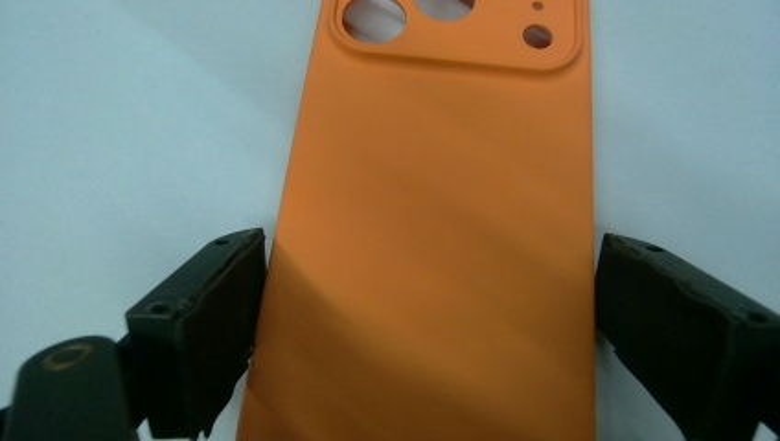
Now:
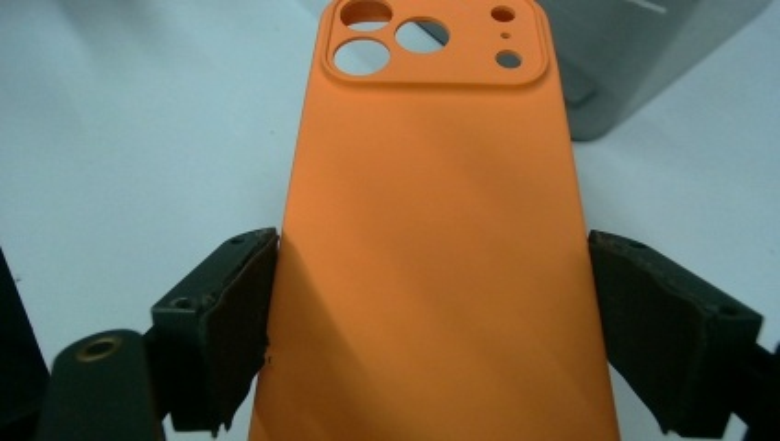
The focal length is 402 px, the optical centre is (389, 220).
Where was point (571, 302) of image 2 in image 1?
moved
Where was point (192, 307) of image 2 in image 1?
on the gripper
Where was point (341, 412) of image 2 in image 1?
moved
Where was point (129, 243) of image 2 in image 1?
out of view
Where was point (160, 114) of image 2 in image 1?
out of view
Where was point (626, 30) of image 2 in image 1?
out of view
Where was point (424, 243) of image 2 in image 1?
moved
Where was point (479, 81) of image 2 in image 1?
moved
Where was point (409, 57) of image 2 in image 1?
moved
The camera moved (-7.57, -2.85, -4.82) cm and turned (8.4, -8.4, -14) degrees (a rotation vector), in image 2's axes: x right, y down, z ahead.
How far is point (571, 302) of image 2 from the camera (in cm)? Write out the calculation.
Same point in image 1: it moved, so can't triangulate
Depth: about 7.5 cm
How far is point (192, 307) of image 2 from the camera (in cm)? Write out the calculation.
Same point in image 1: it moves with the camera, so can't triangulate
Depth: about 5.8 cm
